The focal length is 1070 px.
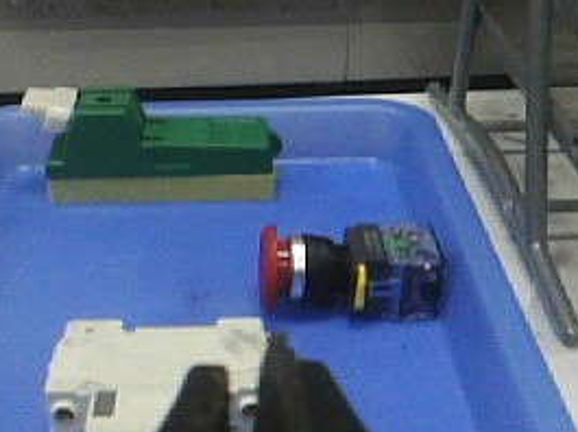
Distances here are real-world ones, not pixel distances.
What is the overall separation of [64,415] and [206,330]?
0.197 feet

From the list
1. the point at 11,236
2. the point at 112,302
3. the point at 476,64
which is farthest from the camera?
the point at 476,64

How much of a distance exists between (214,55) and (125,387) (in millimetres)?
359

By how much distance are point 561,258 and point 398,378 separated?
0.130 meters

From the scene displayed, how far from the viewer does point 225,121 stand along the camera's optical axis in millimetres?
572

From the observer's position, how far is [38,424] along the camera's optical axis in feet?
1.301

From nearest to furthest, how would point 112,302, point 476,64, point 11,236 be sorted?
1. point 112,302
2. point 11,236
3. point 476,64

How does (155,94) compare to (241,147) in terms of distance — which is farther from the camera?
(155,94)

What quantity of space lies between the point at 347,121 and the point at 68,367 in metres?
0.273

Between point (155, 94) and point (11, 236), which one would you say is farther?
point (155, 94)

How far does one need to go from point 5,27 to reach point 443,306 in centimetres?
34.9

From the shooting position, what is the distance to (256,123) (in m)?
0.570

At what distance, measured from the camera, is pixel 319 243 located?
0.457m

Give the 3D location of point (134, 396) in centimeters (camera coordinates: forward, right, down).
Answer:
(35.6, -5.2, 6.0)

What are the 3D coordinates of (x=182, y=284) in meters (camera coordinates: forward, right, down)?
(0.487, -0.049, 0.031)

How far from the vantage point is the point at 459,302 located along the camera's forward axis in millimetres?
446

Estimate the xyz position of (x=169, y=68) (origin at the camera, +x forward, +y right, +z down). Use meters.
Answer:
(0.682, -0.077, -0.094)

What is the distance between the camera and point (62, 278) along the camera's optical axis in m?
0.490

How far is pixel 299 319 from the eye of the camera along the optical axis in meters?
0.459

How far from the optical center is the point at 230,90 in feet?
2.276

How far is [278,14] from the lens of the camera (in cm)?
66.8

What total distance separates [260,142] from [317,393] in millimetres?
443
